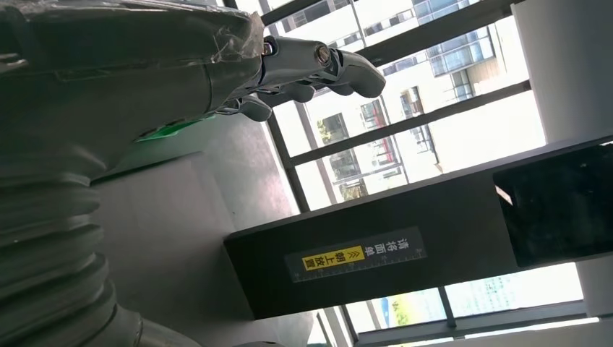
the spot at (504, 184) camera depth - 40 centimeters
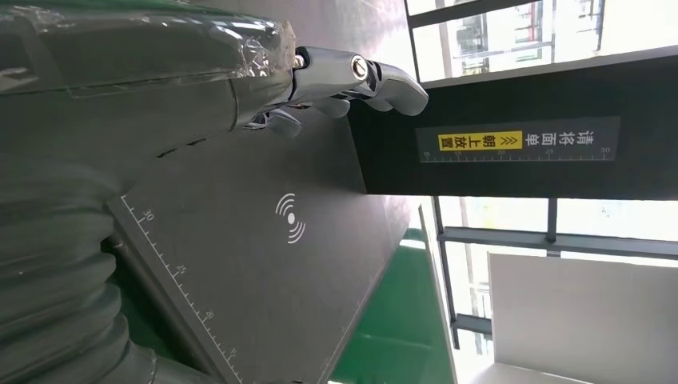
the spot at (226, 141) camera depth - 29 centimeters
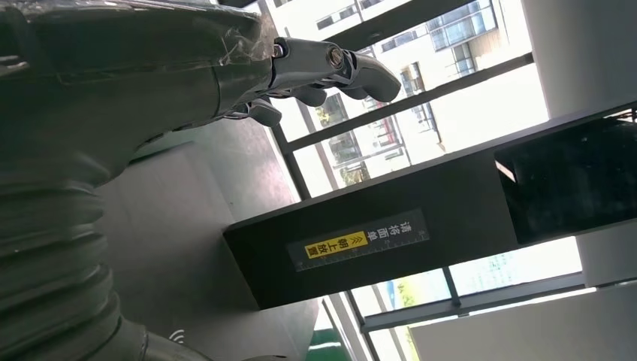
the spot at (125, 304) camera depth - 32 centimeters
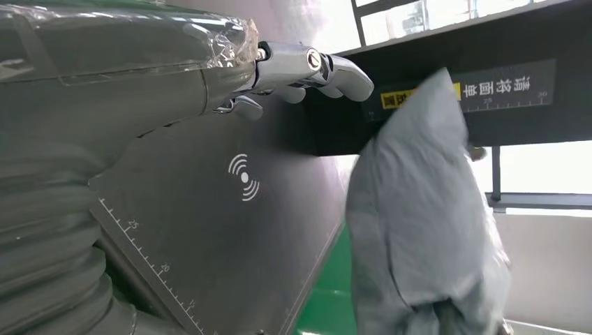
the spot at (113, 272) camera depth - 23 centimeters
